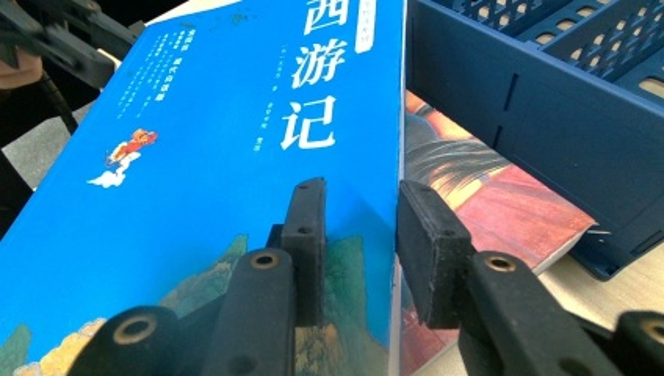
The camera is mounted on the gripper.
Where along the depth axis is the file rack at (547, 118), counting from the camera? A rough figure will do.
~16 centimetres
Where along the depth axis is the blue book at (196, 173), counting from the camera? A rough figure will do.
~13 centimetres
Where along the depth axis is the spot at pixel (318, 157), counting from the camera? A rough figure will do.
~11 centimetres
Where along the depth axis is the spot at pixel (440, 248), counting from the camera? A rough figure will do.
~7 centimetres
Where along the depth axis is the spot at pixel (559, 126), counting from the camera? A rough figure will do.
~15 centimetres
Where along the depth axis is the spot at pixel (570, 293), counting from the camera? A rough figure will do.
~18 centimetres
